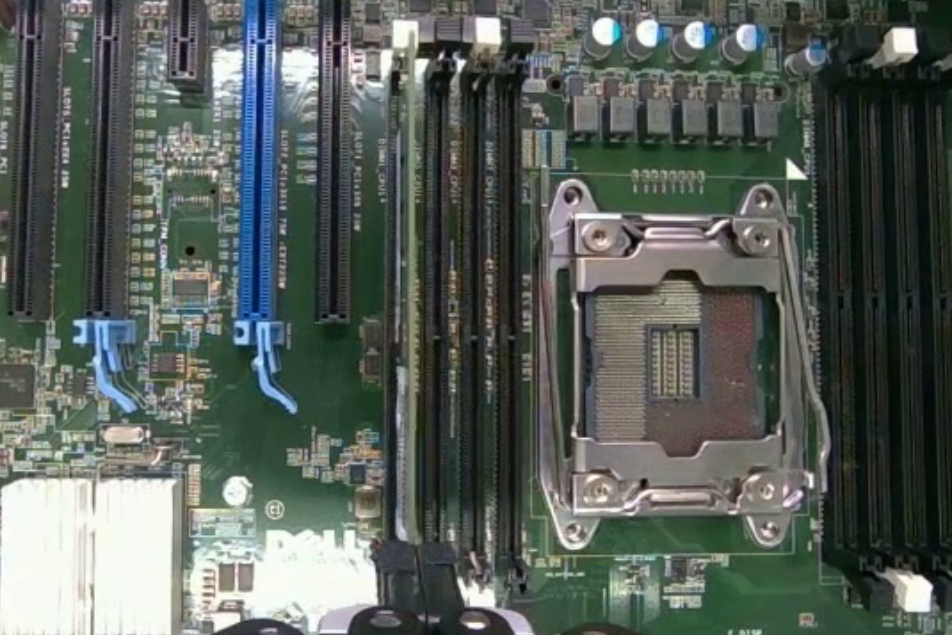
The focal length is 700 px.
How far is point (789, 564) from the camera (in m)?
0.199
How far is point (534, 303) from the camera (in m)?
0.198
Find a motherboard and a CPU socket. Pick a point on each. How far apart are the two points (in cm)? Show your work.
Motherboard: pixel (298, 216), depth ≈ 19.8 cm
CPU socket: pixel (677, 379), depth ≈ 19.9 cm
Difference across the image ≈ 11.7 cm
Depth difference = 19.9 - 19.8 = 0.1 cm
Straight-line distance = √(difference across the image² + depth difference²) = √(11.7² + 0.1²) = 11.7 cm
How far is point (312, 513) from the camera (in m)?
0.194
